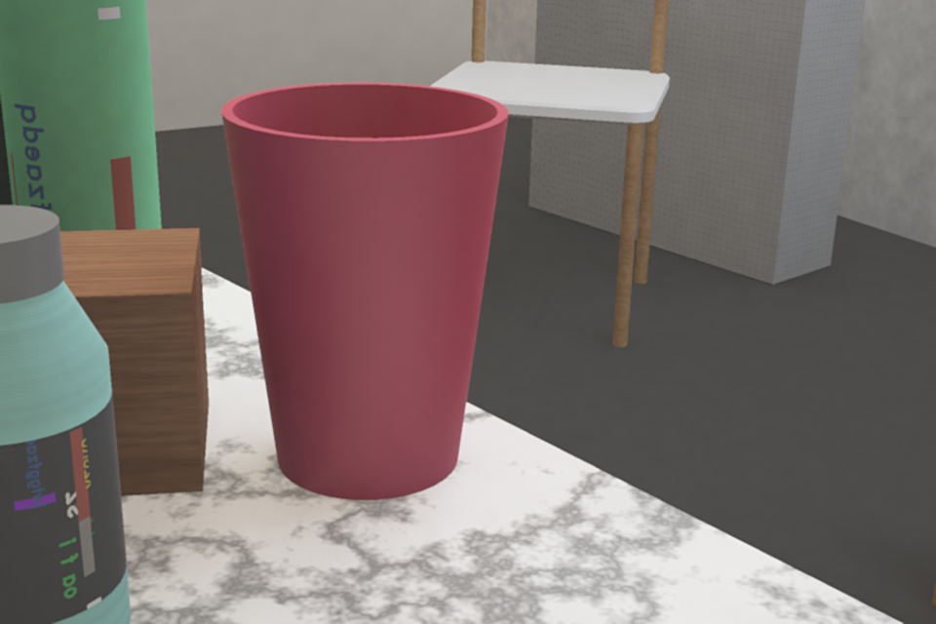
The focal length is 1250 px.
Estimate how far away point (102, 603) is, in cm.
28.9
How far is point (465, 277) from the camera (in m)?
0.349
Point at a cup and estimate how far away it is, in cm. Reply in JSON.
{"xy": [366, 272], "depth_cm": 33.2}
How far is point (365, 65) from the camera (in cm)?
435.3
